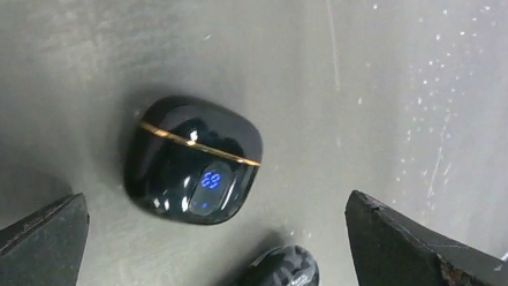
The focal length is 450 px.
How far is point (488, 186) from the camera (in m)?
0.40
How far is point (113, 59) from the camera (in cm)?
14.6
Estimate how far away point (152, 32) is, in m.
0.15
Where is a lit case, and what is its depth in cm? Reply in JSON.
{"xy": [194, 172], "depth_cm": 15.1}
